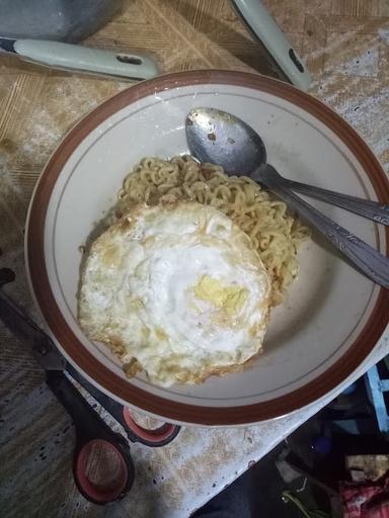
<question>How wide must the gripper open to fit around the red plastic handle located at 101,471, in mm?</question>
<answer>35 millimeters.</answer>
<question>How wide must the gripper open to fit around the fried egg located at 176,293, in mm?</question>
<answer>108 millimeters.</answer>
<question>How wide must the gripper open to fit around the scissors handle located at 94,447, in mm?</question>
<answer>34 millimeters.</answer>
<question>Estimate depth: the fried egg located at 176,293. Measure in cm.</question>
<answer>46.2 centimeters.</answer>
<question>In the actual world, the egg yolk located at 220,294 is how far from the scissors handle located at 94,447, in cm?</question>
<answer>14.4 centimeters.</answer>
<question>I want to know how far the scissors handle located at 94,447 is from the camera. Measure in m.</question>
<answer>0.518 meters.</answer>
